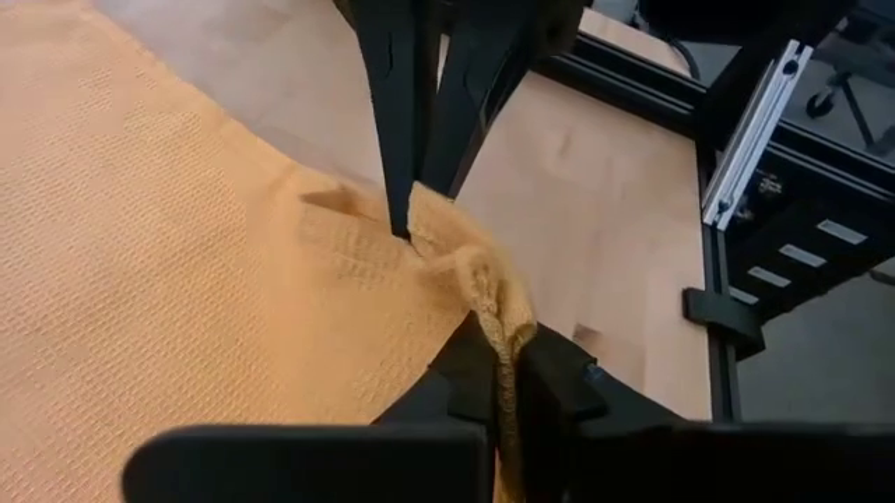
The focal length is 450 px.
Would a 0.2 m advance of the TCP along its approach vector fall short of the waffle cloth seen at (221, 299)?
no
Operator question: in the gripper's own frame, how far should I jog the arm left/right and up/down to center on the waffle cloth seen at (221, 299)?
Go 12.6 cm to the left and 4.3 cm down.
